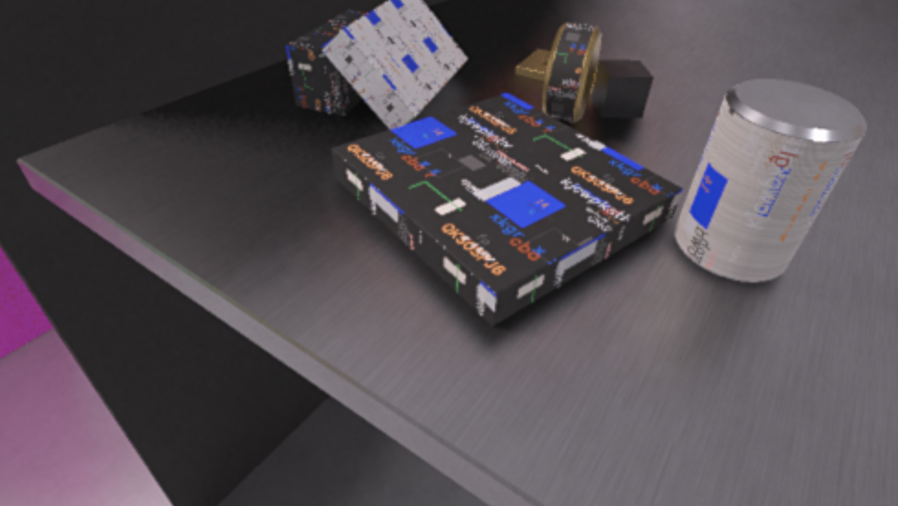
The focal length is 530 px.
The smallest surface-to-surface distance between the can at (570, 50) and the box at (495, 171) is 0.6 in.
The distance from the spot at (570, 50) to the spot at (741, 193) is 8.1 in.
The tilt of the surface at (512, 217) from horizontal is 0°.
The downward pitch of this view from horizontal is 41°.
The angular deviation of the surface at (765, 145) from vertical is 0°.
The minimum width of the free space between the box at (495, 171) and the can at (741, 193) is 0.3 in.
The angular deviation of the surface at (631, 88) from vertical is 0°.
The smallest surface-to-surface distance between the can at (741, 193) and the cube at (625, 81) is 6.3 in.
